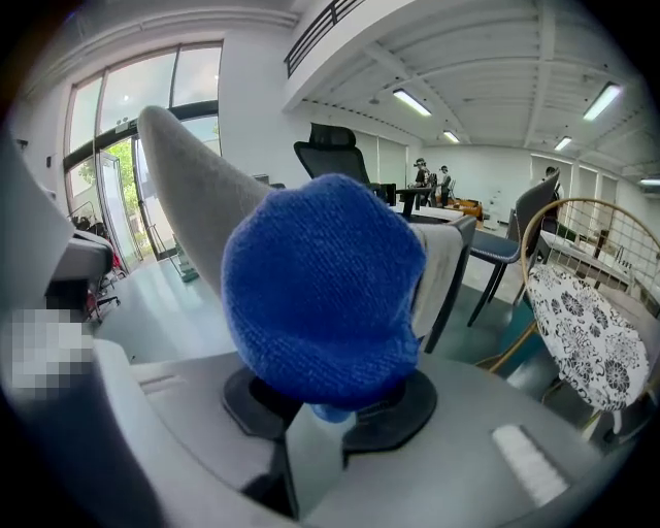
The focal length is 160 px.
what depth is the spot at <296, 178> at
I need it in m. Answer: Maybe 2.956 m.
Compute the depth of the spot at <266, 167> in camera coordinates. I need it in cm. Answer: About 254.7 cm from the camera.
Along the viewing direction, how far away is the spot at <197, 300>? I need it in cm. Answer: 107.2 cm.
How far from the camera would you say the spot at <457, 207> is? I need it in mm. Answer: Maybe 3306 mm.
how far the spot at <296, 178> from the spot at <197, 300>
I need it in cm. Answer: approx 281.6 cm
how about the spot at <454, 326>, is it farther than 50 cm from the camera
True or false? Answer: True
